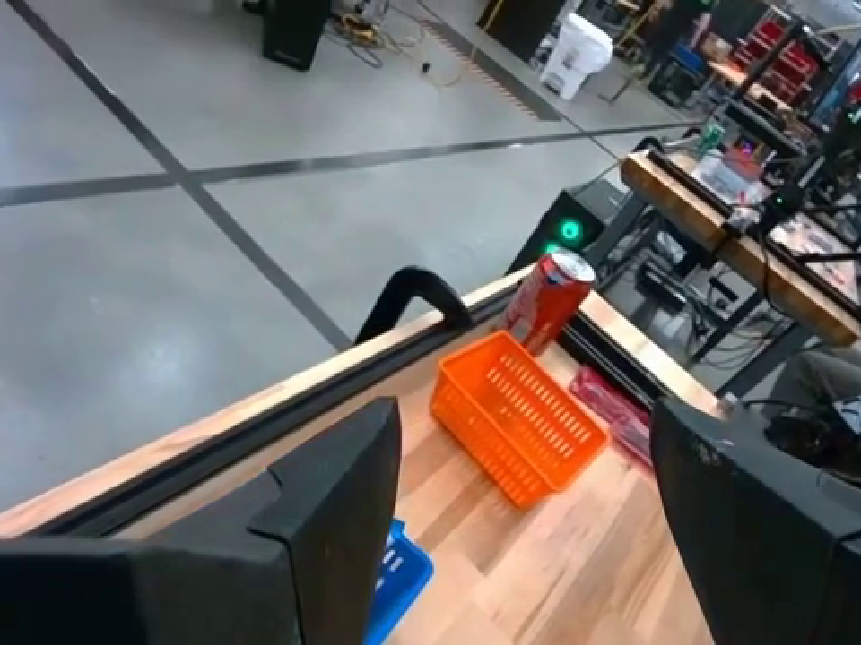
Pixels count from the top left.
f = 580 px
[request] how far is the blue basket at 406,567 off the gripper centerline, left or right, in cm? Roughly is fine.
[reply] left: 6 cm
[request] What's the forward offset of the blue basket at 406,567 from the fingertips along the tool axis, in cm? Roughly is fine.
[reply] about 20 cm
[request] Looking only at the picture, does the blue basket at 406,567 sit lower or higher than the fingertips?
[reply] lower
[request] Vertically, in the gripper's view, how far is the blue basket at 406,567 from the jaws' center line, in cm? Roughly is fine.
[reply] down: 21 cm
